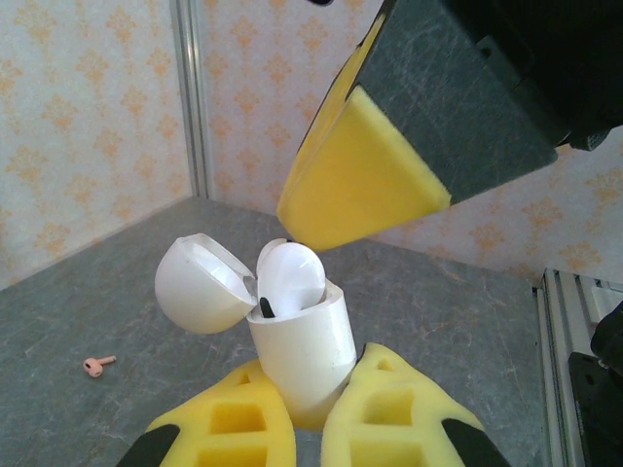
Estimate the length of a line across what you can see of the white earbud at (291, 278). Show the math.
Physical size ≈ 1.4 cm
Edges: (258, 278), (325, 278)
Size in pixels = 325 - 258 = 67 px
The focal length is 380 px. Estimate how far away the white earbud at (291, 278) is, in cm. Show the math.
Distance = focal length * physical size / size in pixels = 380 * 1.4 / 67 = 7.9 cm
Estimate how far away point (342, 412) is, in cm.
6.3
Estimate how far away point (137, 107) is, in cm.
71.2
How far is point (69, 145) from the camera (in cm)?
61.3
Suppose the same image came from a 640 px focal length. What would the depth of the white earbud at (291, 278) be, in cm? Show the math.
Distance = focal length * physical size / size in pixels = 640 * 1.4 / 67 = 13.4 cm
